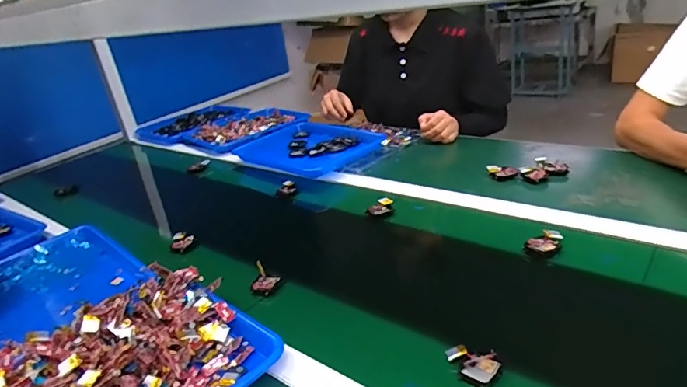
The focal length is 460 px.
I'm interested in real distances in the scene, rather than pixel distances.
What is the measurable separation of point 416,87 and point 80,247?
0.834 metres

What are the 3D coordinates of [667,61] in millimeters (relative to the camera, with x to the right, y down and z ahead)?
(582, -237, 834)

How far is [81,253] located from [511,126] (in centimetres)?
189.2

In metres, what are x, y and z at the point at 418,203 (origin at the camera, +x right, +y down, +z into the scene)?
(0.131, 0.018, 0.814)

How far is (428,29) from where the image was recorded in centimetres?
112.9

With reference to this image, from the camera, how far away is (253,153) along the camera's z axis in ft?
3.706

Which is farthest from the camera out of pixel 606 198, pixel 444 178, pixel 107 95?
pixel 107 95

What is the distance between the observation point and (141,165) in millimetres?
1431

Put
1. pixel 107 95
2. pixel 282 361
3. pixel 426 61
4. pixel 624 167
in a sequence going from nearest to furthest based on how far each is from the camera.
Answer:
pixel 282 361, pixel 624 167, pixel 426 61, pixel 107 95

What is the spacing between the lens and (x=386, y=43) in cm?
117.3

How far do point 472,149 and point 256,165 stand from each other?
50.1 centimetres

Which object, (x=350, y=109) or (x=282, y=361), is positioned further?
(x=350, y=109)

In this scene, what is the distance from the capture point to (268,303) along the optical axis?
2.068 feet

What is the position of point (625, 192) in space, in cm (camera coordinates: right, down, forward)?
(45.1, -0.2, 74.1)

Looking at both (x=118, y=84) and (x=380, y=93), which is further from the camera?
(x=118, y=84)

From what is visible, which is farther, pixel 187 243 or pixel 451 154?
pixel 451 154

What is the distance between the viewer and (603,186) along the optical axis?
0.776 meters

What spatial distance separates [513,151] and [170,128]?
1.035 m

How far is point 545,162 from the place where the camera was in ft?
2.772

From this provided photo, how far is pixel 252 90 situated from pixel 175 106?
457 millimetres

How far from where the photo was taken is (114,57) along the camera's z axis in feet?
4.224

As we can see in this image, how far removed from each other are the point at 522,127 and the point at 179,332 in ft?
6.498

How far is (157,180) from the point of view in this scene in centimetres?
148.3
